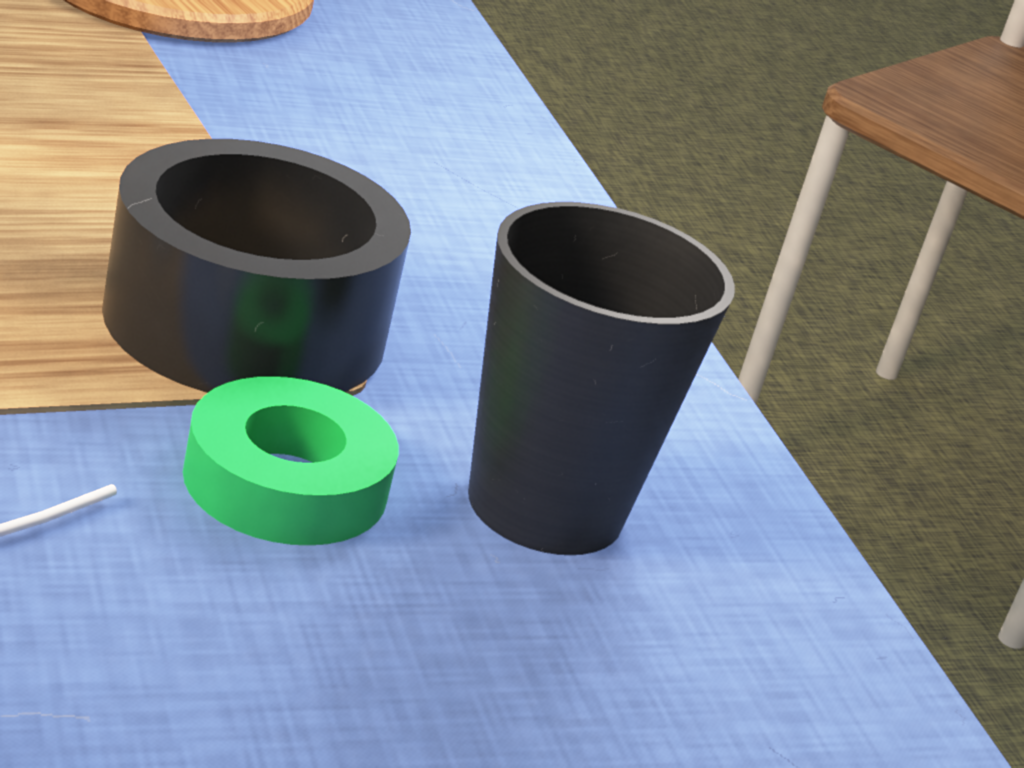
Tell me: the cup at column 585, row 368 or pixel column 209, row 23, which is nearer the camera?
the cup at column 585, row 368
Give me the depth of pixel column 282, row 448. (Unit: cm) A rough figure will do. Don't use digits.
sixty-three centimetres
distance camera pixel column 121, row 257
(Unit: cm) A rough figure will do. Don't use digits.
sixty-five centimetres
depth from camera for pixel column 521, row 247
(Unit: cm) A rough figure will do. Don't use digits.
sixty-two centimetres
